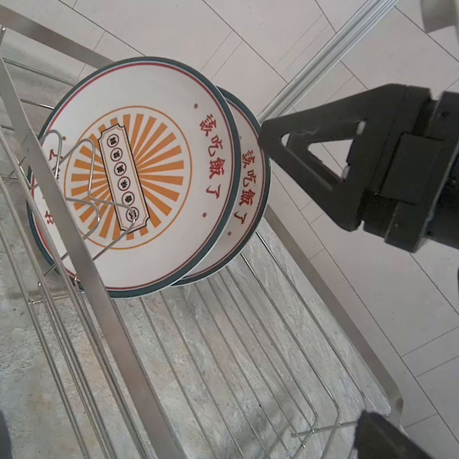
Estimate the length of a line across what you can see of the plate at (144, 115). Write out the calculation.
True size ≈ 17.2 cm
Opposite edges: (108, 66), (197, 263)
Apparent size = sqrt((197 - 108)^2 + (263 - 66)^2) = 216 px
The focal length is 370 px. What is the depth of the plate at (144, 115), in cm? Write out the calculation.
Depth = focal length * true size / apparent size = 370 * 17.2 / 216 = 29.5 cm
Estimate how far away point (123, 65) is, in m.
0.303
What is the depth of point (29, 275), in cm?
29.1
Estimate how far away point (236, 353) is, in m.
0.415
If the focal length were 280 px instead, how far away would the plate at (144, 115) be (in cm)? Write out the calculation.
Depth = focal length * true size / apparent size = 280 * 17.2 / 216 = 22.3 cm
